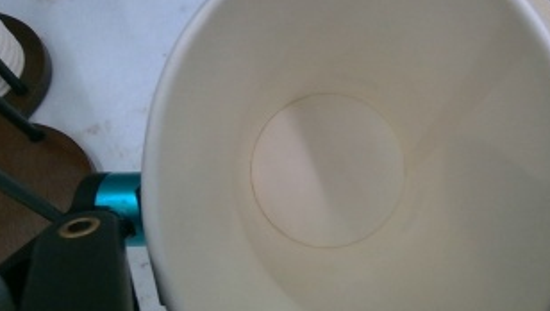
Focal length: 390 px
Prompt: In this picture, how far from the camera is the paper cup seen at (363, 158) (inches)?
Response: 4.2 in

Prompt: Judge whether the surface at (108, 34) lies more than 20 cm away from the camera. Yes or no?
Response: yes

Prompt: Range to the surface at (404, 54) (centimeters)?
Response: 8.5 cm

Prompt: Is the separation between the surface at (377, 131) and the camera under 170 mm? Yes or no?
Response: yes

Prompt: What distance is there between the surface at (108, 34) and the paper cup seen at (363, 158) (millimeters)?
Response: 256 mm

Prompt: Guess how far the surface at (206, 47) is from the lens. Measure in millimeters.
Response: 67 mm

